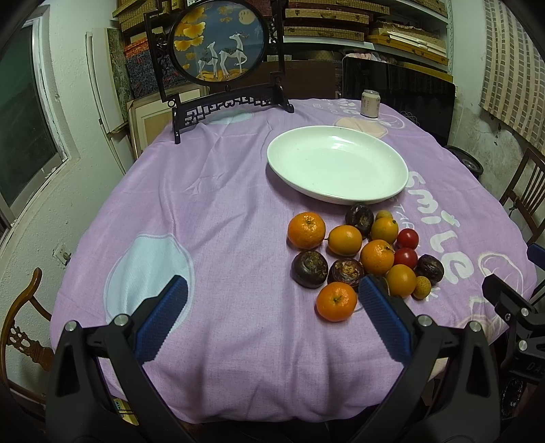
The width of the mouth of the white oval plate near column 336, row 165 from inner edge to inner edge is 24.6 cm.
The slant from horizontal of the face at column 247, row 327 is 0 degrees.
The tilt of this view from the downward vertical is 44 degrees.
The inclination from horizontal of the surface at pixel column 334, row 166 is 1 degree.
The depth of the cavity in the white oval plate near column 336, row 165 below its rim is 2.8 cm.
